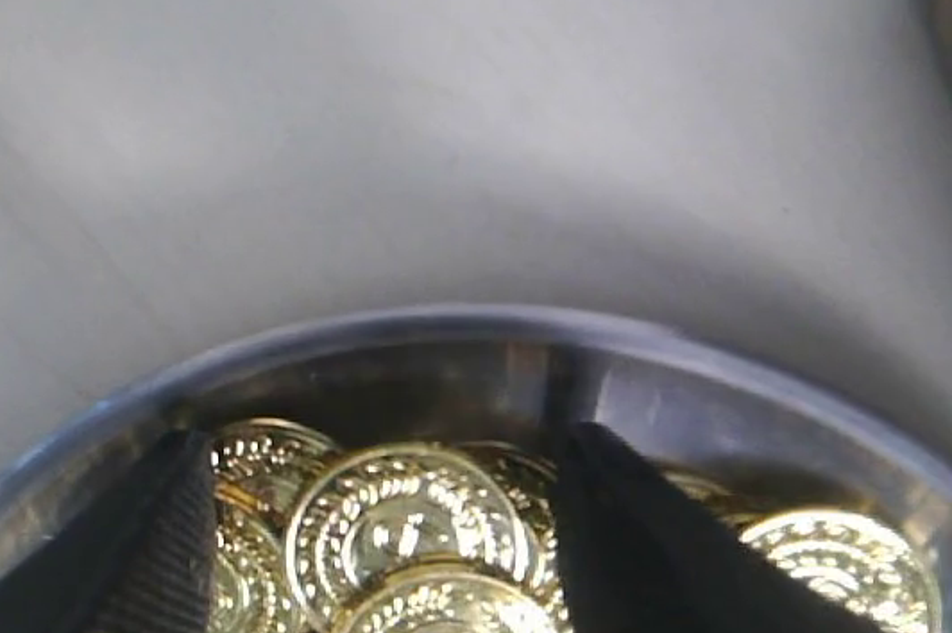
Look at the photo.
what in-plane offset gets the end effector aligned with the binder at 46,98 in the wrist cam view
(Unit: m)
Binder not visible
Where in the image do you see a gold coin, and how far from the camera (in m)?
398,523, 0.122 metres
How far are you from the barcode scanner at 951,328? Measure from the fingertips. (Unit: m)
Not visible
